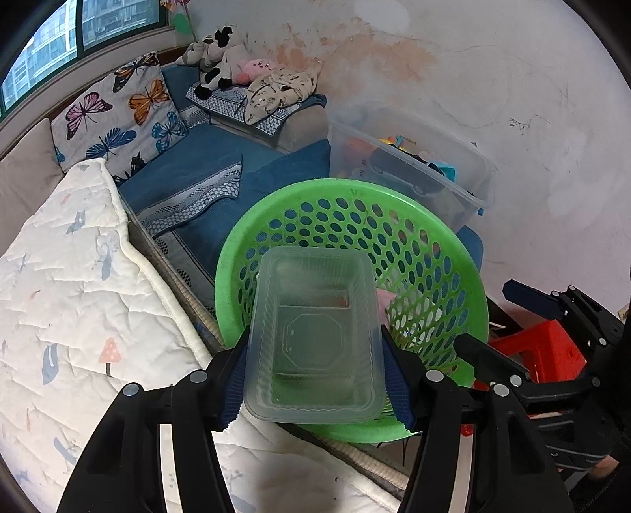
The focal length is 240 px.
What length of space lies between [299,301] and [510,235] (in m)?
0.864

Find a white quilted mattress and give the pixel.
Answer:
(79, 296)

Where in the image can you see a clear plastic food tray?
(314, 339)

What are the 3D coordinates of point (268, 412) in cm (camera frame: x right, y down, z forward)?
(-2.0, 6.4, 9.3)

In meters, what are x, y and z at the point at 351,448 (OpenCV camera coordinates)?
(0.026, 0.128, 0.137)

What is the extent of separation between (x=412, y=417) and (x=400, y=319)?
31.0 cm

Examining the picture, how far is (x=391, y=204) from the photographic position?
11.17 inches

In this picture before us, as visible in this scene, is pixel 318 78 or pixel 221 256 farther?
pixel 318 78

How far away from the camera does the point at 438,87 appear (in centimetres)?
50.2

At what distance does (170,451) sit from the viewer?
0.110 metres

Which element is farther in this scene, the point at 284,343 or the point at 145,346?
the point at 145,346

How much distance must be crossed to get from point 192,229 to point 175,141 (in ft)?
1.944

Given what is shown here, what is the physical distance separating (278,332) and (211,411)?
0.064m

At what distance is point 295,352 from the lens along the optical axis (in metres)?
0.117

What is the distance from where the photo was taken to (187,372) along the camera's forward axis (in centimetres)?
14.4

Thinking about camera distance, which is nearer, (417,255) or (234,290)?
(234,290)

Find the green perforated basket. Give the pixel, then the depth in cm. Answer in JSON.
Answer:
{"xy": [442, 253], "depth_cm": 26.9}

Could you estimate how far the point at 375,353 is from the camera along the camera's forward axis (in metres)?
0.108

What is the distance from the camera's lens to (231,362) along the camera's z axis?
8.6cm

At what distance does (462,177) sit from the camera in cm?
62.9

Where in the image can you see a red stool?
(540, 351)
